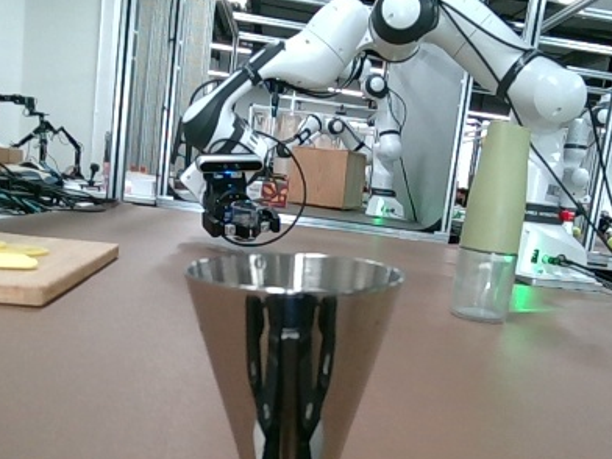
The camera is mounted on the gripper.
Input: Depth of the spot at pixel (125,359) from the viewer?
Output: 41.7 centimeters
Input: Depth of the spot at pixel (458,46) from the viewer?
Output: 110.1 centimeters
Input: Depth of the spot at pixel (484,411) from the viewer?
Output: 39.4 centimeters
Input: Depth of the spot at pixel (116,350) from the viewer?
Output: 43.5 centimeters
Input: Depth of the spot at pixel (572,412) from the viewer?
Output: 41.1 centimeters
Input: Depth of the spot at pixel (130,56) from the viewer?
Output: 189.7 centimeters
